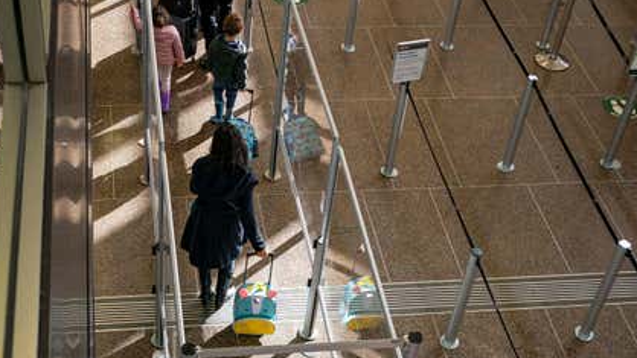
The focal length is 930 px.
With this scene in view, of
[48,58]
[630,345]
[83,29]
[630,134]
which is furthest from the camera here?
[630,134]

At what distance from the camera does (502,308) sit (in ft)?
20.5

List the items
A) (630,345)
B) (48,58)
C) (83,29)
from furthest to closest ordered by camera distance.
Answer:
(630,345) → (83,29) → (48,58)

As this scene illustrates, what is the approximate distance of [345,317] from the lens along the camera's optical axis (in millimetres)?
4967

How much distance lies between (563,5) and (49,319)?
8358 millimetres

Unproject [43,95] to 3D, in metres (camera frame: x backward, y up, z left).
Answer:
(-2.39, 0.22, 0.72)

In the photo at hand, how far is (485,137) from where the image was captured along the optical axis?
7.58m

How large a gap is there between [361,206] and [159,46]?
1911 mm

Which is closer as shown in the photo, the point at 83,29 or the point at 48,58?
the point at 48,58

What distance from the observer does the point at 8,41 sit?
2.34 m

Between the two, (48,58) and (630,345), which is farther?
(630,345)

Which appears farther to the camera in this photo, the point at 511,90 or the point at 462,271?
the point at 511,90

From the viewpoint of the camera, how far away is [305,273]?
613cm

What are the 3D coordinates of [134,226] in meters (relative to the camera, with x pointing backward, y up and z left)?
(-6.33, -0.33, 1.26)

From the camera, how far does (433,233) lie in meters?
6.67

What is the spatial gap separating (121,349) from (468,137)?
3406 mm

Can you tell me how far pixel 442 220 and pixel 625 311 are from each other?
136 cm

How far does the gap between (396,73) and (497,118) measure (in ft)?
5.46

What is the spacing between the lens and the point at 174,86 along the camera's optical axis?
25.1ft

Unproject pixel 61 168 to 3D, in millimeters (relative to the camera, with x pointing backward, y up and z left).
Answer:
(-2544, 30, 714)

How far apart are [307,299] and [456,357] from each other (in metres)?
0.99

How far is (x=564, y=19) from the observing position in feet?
27.1

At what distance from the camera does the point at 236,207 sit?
5.42m
